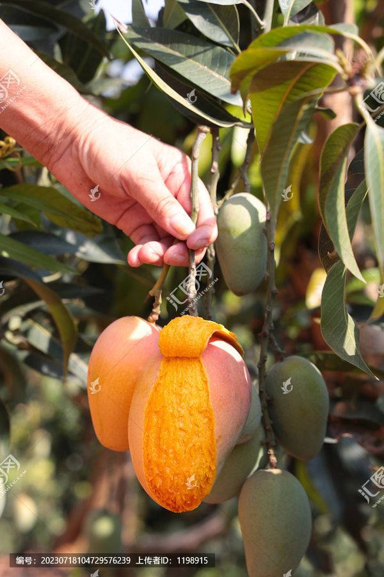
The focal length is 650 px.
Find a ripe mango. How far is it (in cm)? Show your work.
Position in the image: (187, 411)
Edge pixels: (166, 508), (207, 321)
Apparent size = sqrt((207 - 166)^2 + (508 - 321)^2) = 191 px
Actual size: about 12.5 cm
Distance = focal length * actual size / apparent size = 650 * 12.5 / 191 = 42.5 cm
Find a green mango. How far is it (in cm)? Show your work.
Position in the image: (242, 242)
Edge pixels: (241, 192), (242, 295)
Apparent size = sqrt((242 - 241)^2 + (295 - 192)^2) = 103 px
Actual size: about 8.1 cm
Distance = focal length * actual size / apparent size = 650 * 8.1 / 103 = 51.1 cm
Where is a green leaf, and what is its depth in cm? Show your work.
Position in the image: (336, 192)
Edge pixels: (336, 128), (356, 277)
Apparent size = sqrt((356 - 336)^2 + (277 - 128)^2) = 150 px
Actual size: about 9.1 cm
Distance = focal length * actual size / apparent size = 650 * 9.1 / 150 = 39.4 cm
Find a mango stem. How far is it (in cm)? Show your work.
Position in the image: (269, 337)
Edge pixels: (267, 204), (271, 468)
Apparent size = sqrt((271 - 267)^2 + (468 - 204)^2) = 264 px
Actual size: about 21.1 cm
Distance = focal length * actual size / apparent size = 650 * 21.1 / 264 = 52.0 cm
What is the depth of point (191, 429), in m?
0.420
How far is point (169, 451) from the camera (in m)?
0.419
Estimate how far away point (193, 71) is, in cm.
51.0
